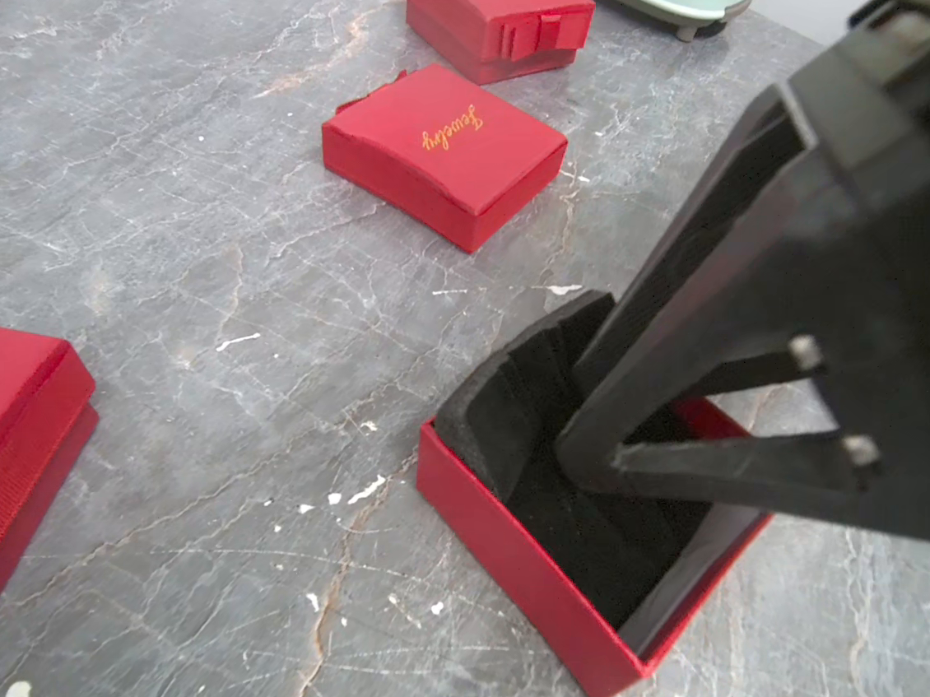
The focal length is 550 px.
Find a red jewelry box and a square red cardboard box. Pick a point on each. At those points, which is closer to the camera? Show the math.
Red jewelry box: at (490, 10), depth ≈ 30.2 cm
Square red cardboard box: at (430, 143), depth ≈ 25.2 cm
Comparison: 25.2 < 30.2
Closer: square red cardboard box
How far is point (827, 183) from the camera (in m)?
0.08
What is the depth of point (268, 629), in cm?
14.9
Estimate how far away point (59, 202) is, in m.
0.22
